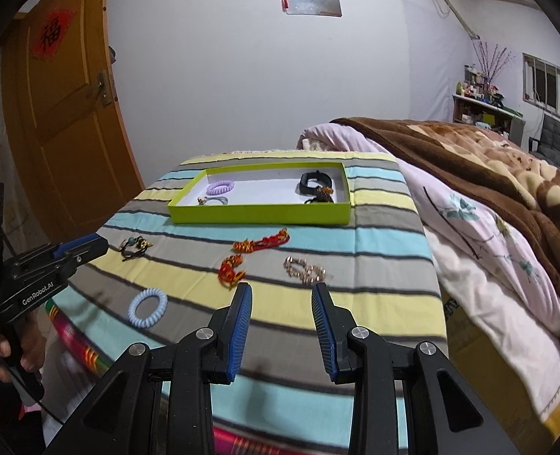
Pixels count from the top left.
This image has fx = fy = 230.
<question>Is the spot at pixel (254, 291) more remote from the camera than the spot at pixel (304, 60)? Answer yes or no.</question>
<answer>no</answer>
<question>i need the depth for the spot at pixel (417, 105)</question>
<answer>59.6 in</answer>
<question>How far does the camera sit from the spot at pixel (345, 252)?</question>
<answer>10.3 in</answer>
<question>Give the depth of the spot at pixel (231, 288) relative to the camera.</question>
<answer>9.3 in</answer>
<question>At what distance from the camera does the spot at pixel (105, 279) appear?</question>
<answer>10.3 in</answer>
<question>How far apart are the spot at pixel (231, 288) and the spot at pixel (254, 291) in real space, point to point?</question>
<answer>1.0 in</answer>
